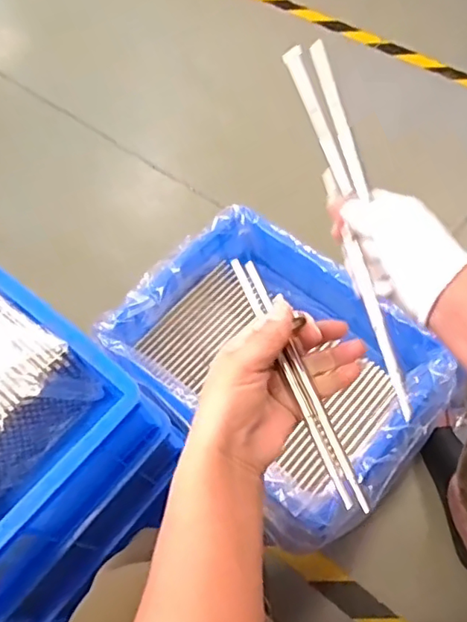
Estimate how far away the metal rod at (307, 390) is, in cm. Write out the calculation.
Edges: (248, 261), (364, 512)
Real size: about 21.0 cm
Size in the image = sqrt((364 - 248)^2 + (512 - 261)^2) = 277 px
Focal length: about 540 px
Depth = focal length * real size / size in the image = 540 * 21.0 / 277 = 40.9 cm
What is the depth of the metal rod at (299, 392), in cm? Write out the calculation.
Edges: (238, 260), (353, 505)
Real size: about 20.8 cm
Size in the image = sqrt((353 - 238)^2 + (505 - 260)^2) = 271 px
Depth = focal length * real size / size in the image = 540 * 20.8 / 271 = 41.4 cm
